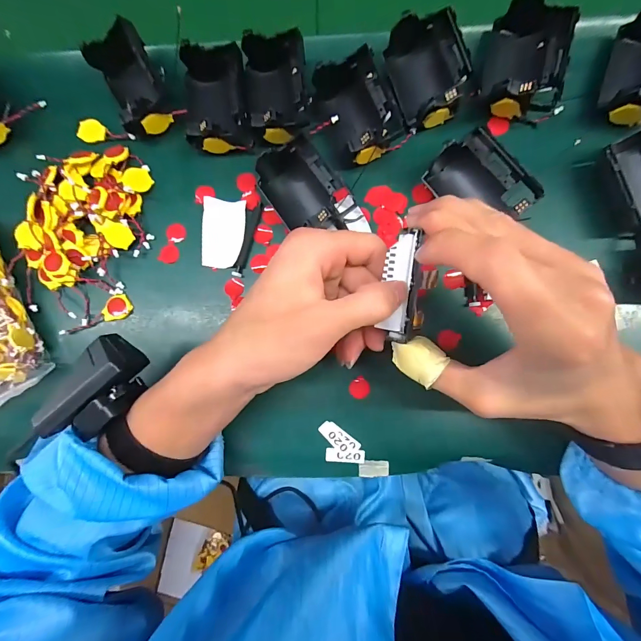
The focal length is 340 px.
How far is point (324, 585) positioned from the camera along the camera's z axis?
0.743 ft

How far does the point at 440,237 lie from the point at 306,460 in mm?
200

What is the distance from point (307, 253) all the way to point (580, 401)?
16.2cm

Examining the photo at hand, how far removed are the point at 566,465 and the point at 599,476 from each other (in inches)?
0.80

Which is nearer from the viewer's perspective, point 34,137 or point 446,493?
point 34,137

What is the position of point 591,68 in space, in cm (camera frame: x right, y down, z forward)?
(20.9, -19.4, 26.3)

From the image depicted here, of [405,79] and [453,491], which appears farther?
[453,491]

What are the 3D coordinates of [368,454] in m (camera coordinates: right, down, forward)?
(0.038, 0.106, 0.270)

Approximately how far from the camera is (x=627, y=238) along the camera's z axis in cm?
26.3

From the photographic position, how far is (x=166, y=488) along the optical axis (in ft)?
0.69

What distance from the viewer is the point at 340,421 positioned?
0.891 feet

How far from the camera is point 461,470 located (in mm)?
417

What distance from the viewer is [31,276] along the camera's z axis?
0.942 ft

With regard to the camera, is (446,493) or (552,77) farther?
(446,493)

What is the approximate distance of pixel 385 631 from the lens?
9.35 inches

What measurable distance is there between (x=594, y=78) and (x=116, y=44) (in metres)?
0.37

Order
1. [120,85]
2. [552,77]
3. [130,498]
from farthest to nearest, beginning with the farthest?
[120,85] → [552,77] → [130,498]

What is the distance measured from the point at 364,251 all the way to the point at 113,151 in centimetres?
23.4

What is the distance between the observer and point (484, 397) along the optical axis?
0.18 metres

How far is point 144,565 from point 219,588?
6.6cm

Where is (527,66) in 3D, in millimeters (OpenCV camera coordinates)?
(156, -191, 257)

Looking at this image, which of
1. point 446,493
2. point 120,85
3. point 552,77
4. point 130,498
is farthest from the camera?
point 446,493

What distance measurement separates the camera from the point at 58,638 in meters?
0.19
